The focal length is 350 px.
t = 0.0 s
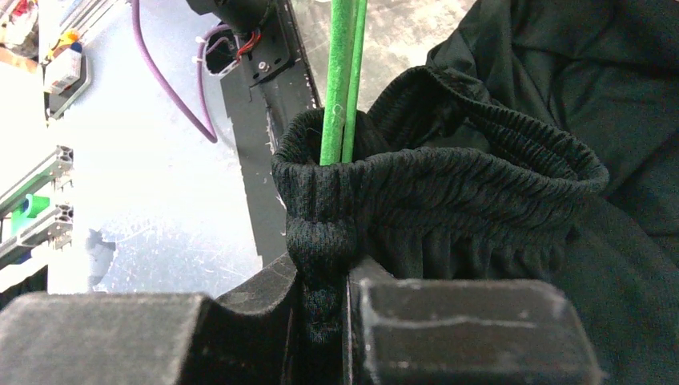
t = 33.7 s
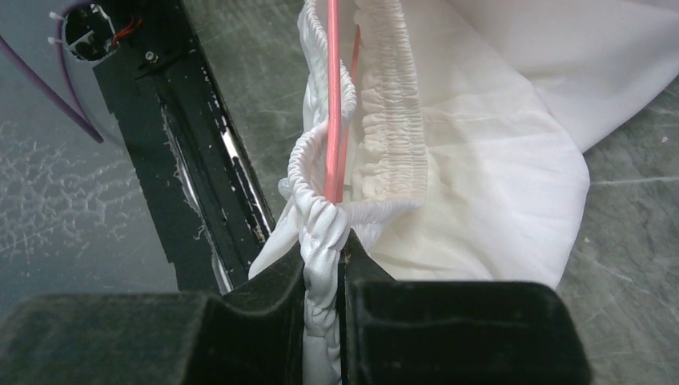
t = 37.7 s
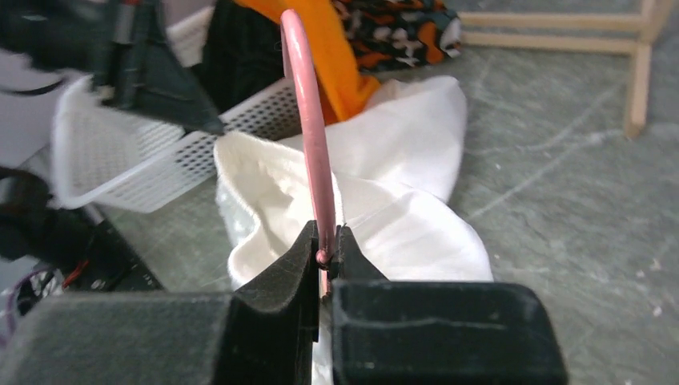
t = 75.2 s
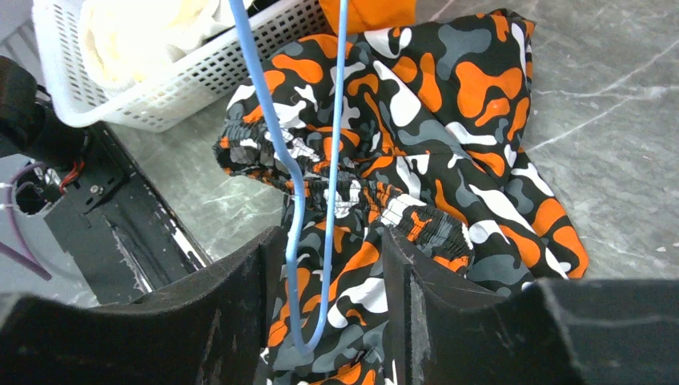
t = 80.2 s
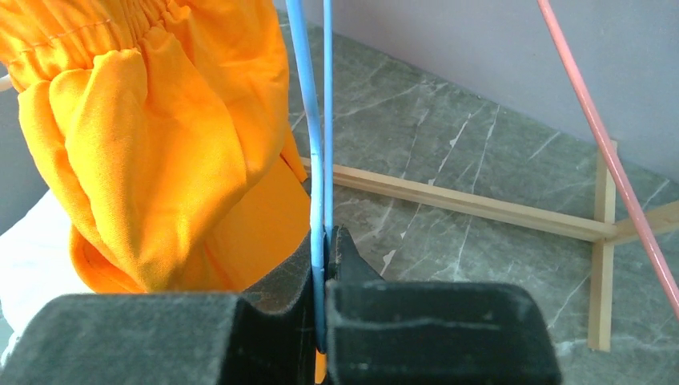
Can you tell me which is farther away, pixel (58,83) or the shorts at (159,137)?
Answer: shorts at (159,137)
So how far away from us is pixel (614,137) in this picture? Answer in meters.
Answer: 0.47
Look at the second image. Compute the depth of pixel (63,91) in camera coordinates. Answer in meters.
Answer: 0.41
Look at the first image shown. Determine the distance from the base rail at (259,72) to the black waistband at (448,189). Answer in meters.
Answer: 0.36
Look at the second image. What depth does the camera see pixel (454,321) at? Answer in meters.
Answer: 0.03
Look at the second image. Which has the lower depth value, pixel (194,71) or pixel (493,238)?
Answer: pixel (493,238)
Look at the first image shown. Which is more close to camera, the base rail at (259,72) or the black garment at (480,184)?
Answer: black garment
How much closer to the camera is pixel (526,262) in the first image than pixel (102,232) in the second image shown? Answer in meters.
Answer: 0.21
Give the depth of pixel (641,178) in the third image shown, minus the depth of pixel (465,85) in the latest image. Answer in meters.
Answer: -0.18
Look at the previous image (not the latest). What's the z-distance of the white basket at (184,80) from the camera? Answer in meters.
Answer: 0.36
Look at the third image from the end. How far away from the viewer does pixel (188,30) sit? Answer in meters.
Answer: 0.54
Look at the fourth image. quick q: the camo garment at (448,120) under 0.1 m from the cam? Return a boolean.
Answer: false
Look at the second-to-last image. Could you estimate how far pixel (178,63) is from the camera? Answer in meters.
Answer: 0.33
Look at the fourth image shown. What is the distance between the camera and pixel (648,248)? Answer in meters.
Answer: 0.30
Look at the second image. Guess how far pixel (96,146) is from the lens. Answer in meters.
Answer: 0.40
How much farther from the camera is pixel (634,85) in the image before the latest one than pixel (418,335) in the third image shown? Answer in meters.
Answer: 0.31
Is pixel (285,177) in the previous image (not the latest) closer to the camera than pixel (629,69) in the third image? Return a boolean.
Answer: true
